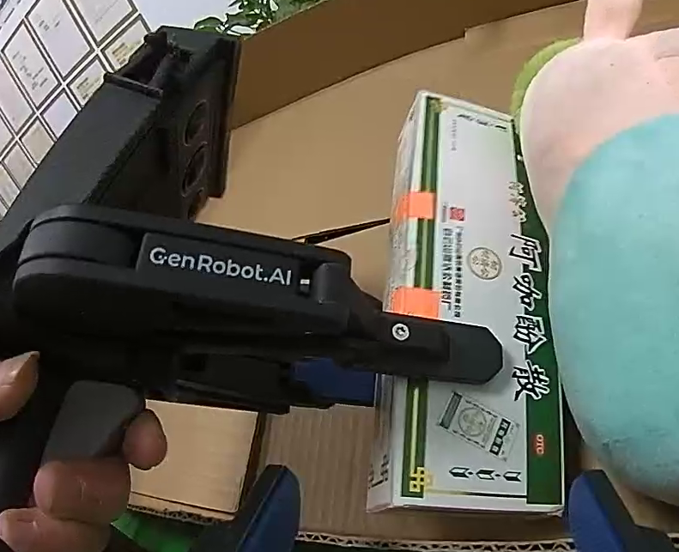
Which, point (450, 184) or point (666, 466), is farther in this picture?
point (450, 184)

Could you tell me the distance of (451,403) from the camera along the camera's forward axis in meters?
0.134

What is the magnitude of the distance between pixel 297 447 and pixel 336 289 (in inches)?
5.01

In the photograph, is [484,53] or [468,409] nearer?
[468,409]

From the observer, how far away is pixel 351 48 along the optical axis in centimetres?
36.0

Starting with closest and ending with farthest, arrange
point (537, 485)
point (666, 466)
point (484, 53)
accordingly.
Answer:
point (666, 466) → point (537, 485) → point (484, 53)

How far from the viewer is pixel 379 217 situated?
0.879 feet

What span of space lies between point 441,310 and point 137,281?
84 mm

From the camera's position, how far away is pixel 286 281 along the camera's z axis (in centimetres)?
11.2

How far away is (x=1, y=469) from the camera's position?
0.117m

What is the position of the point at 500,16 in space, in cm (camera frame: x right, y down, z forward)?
(9.9, -17.7, 31.3)

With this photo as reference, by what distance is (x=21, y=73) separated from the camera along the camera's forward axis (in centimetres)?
151.9

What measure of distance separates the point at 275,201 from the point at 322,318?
23.6 centimetres

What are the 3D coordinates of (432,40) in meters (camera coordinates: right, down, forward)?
(0.058, -0.166, 0.341)

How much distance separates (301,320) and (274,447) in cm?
13.4

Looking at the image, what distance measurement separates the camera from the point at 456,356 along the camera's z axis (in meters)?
0.134

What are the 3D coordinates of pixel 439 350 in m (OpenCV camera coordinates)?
(0.025, 0.019, 0.129)

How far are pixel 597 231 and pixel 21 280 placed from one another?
128 mm

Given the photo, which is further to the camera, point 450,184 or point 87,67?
point 87,67

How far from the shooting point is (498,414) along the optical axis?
135 mm

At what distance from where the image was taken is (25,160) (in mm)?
1781

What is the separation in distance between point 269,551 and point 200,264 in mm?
59

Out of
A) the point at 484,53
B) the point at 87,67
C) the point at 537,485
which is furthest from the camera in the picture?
the point at 87,67
